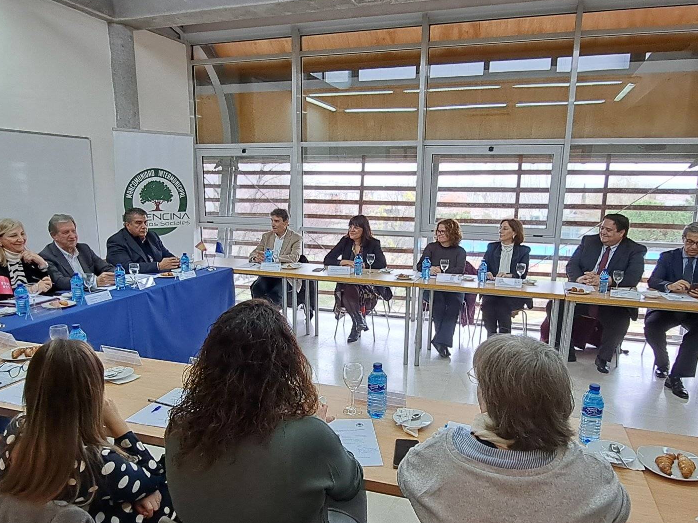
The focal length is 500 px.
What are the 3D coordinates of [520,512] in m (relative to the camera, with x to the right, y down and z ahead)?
(0.33, 0.48, 0.91)

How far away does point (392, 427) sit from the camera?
1.70 m

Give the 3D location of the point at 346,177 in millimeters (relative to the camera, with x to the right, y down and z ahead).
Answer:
(-7, -990, 6230)

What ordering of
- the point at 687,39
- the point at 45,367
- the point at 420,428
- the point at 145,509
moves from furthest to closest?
the point at 687,39 > the point at 420,428 > the point at 145,509 > the point at 45,367

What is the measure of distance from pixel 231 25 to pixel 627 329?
5642mm

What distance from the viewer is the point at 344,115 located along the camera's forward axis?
6.09m

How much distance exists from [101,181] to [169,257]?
1.63 meters

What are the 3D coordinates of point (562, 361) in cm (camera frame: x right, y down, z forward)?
(48, 23, 107)

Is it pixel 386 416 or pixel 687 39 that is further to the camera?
pixel 687 39

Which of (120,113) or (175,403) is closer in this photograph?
(175,403)

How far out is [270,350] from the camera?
118cm

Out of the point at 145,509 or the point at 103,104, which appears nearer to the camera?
the point at 145,509

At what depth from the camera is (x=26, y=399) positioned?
1.11 meters

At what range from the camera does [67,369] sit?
3.76 ft

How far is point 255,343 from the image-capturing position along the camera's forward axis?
118 centimetres

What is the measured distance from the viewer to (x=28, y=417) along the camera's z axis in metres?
1.12

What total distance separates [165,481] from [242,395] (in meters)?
0.58

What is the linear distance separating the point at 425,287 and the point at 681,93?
3218 mm

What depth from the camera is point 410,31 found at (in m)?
5.77

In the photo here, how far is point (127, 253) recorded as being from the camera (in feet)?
15.3

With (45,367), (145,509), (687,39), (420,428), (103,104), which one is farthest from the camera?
(103,104)

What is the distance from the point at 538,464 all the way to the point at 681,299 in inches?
142

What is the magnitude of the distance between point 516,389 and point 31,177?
5316mm
